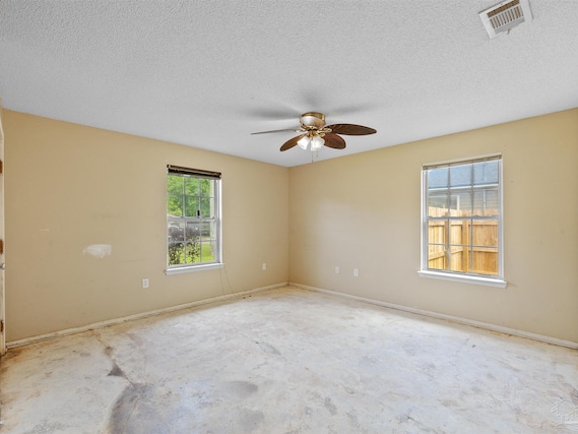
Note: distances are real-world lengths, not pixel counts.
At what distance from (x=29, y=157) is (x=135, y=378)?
8.01ft

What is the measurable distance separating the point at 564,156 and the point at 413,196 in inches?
59.9

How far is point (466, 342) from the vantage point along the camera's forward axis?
3.03 m

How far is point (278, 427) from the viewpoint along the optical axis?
176cm

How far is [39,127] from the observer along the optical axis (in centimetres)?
299

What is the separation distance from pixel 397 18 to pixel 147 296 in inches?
154

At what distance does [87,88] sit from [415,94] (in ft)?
9.14

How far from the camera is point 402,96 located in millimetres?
2608

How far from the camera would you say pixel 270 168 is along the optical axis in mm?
5389

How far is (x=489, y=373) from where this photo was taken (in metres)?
2.42

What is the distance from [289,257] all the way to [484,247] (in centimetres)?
319

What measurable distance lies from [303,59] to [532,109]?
2.45 m

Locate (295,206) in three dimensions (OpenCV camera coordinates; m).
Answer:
(0.11, -0.19, 5.60)

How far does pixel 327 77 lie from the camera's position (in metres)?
2.26

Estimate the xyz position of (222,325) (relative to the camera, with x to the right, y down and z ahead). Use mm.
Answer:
(-779, 1278, 3446)

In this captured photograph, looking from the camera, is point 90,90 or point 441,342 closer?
point 90,90

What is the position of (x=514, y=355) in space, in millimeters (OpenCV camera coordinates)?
(2063, 1266, 2739)

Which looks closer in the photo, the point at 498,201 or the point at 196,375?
the point at 196,375

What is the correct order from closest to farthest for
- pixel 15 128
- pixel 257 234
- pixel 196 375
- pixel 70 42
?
pixel 70 42
pixel 196 375
pixel 15 128
pixel 257 234

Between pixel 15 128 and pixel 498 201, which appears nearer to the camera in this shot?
pixel 15 128

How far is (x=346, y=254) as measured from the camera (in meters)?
4.78

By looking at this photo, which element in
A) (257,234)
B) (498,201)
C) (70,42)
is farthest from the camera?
(257,234)

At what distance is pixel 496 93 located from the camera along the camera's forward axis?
2555mm
